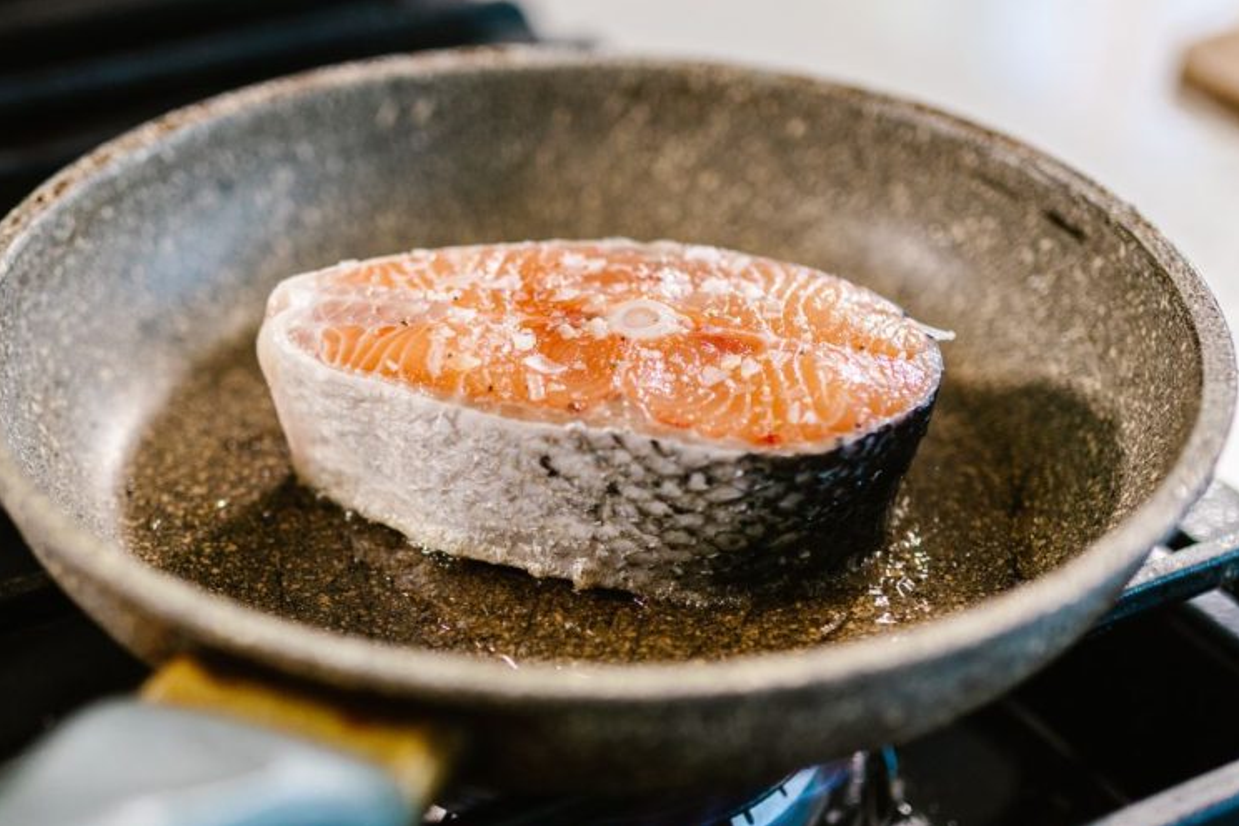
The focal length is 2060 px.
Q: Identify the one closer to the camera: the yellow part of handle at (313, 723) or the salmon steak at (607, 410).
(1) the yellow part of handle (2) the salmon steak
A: 1
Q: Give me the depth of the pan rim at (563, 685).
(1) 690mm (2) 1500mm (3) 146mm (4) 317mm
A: 4
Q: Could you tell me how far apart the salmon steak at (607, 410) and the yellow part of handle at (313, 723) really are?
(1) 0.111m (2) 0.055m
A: 1
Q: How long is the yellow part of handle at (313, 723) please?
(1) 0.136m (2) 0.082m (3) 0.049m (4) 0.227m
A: 3
